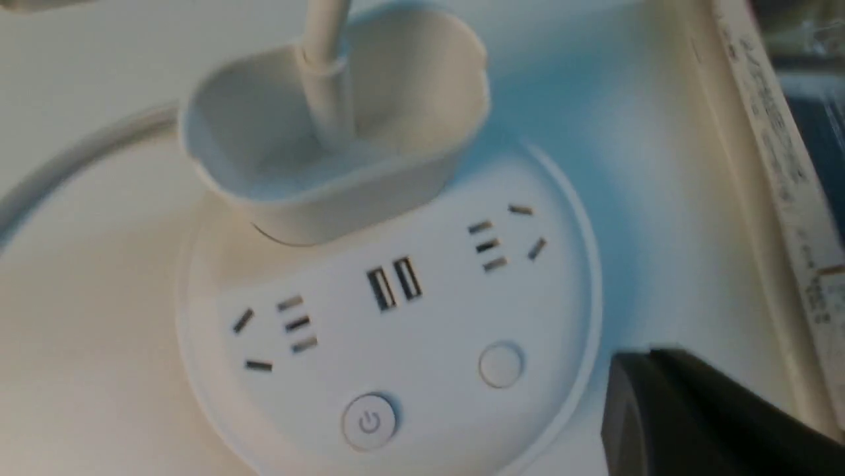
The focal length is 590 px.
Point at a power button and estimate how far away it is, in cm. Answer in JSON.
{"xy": [370, 421], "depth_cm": 18.7}
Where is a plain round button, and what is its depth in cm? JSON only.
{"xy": [501, 363], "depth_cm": 19.3}
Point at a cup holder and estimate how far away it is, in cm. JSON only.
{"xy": [330, 158], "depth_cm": 19.7}
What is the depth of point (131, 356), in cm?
21.7
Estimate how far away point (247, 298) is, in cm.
19.0
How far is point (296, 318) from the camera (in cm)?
19.0
